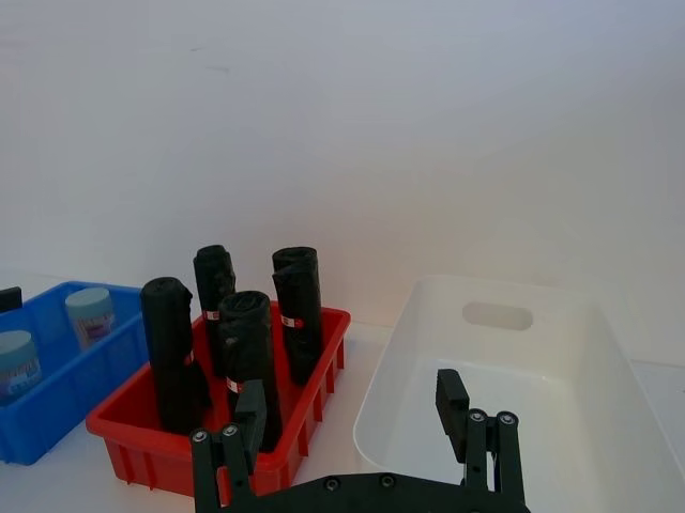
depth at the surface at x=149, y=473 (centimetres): 35.4
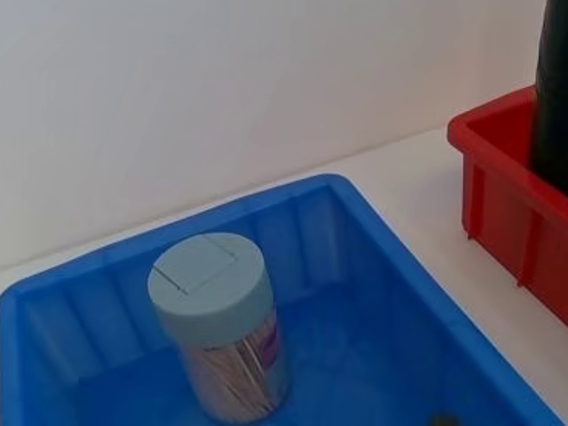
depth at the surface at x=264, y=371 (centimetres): 25.2
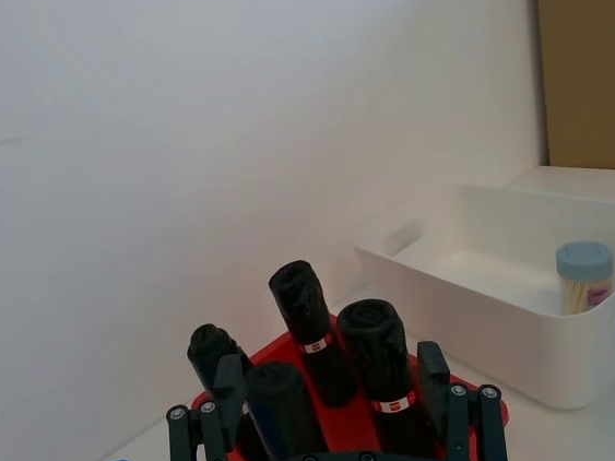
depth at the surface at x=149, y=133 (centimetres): 45.0
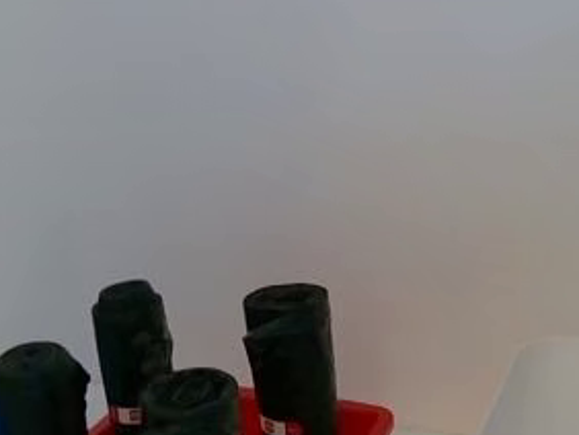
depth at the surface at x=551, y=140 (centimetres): 50.6
